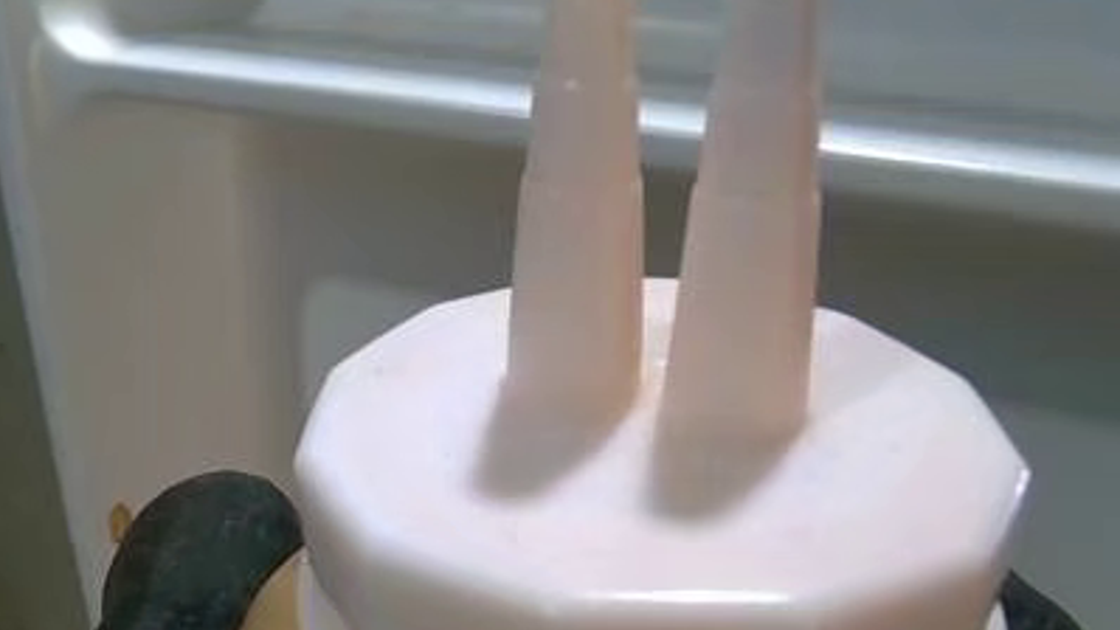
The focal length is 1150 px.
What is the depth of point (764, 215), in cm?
5.8
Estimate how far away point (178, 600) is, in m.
0.07
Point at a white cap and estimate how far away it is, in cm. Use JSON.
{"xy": [657, 541], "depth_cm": 5.6}
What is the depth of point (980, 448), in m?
0.06
